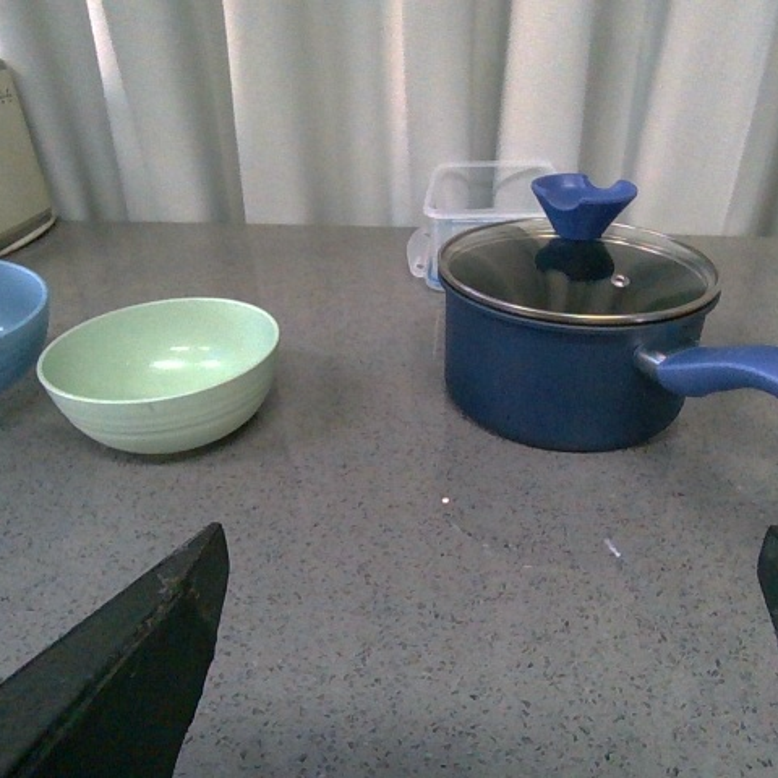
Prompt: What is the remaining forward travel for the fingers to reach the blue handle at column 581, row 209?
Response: It's 294mm.

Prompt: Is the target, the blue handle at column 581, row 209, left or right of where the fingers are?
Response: Looks like right.

